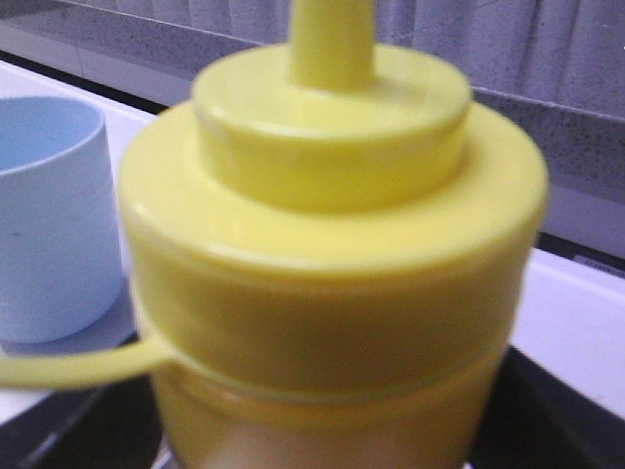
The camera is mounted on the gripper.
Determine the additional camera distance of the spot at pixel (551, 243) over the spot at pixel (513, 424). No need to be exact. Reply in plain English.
About 9 inches further away.

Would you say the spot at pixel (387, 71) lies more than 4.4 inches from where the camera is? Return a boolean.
false

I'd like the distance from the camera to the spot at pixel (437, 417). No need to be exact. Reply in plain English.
I'd estimate 3 inches.

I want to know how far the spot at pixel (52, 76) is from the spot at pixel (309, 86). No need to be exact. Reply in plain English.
~26 inches

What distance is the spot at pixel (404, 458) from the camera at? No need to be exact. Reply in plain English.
It's 3 inches away.

